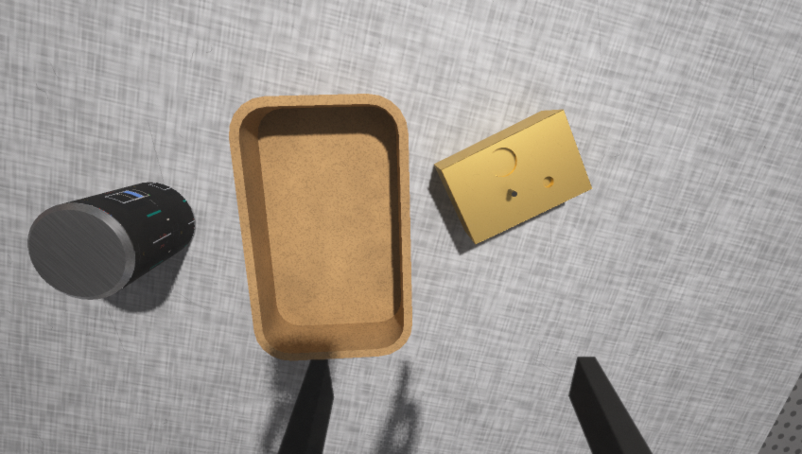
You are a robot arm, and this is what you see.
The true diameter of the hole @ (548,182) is 0.01 metres.
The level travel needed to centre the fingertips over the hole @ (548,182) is 0.13 metres.
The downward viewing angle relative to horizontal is 75°.
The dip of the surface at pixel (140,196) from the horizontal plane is 90°.
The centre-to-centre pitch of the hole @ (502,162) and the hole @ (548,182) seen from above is 0.05 metres.
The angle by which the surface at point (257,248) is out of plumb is 0°.
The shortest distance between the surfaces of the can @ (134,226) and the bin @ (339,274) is 0.06 metres.
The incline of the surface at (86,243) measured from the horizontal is 0°.
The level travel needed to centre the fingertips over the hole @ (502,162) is 0.10 metres.
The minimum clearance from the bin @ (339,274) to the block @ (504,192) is 0.03 metres.
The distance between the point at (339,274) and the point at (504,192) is 0.18 metres.
